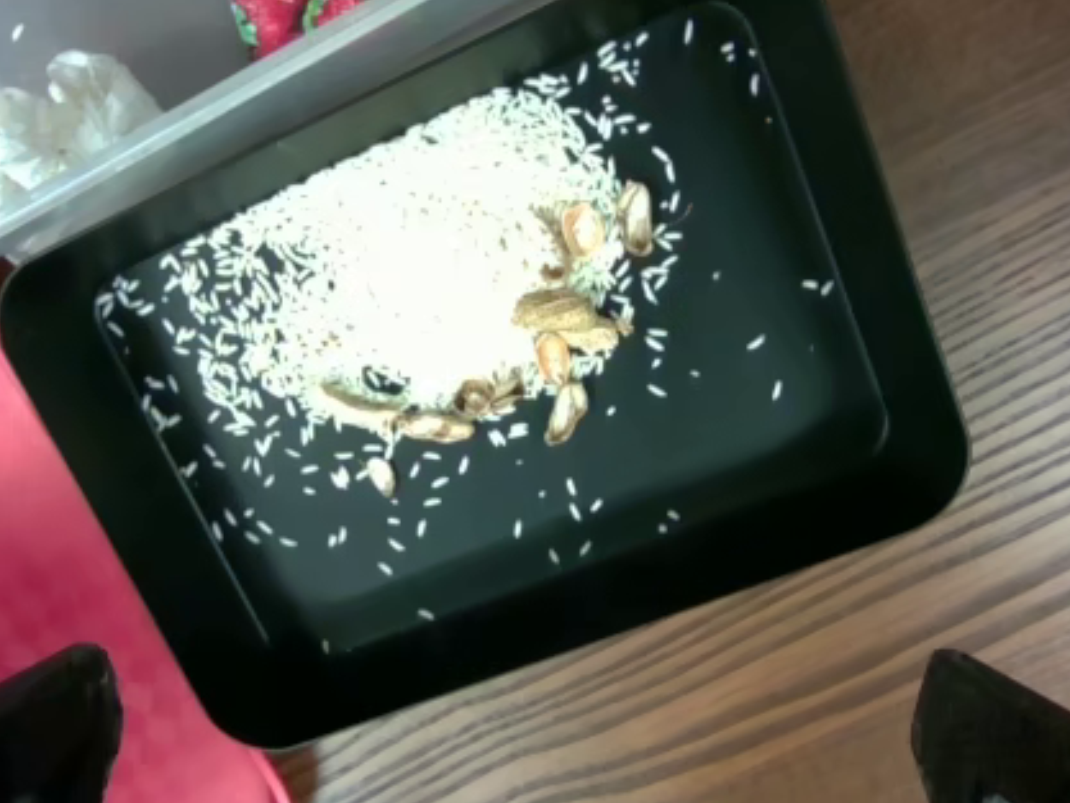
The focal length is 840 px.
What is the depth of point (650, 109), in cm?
27.0
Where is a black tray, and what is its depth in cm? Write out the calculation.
Pixel: (812, 473)
Endpoints: (117, 545), (883, 197)
Apparent span = √((883 − 117)² + (545 − 197)²) = 841 px
Real span ≈ 27.2 cm
Distance = focal length × real span ÷ apparent span = 840 × 27.2 ÷ 841 = 27.2 cm
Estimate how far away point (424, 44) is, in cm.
23.1
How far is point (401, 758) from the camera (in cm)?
33.5
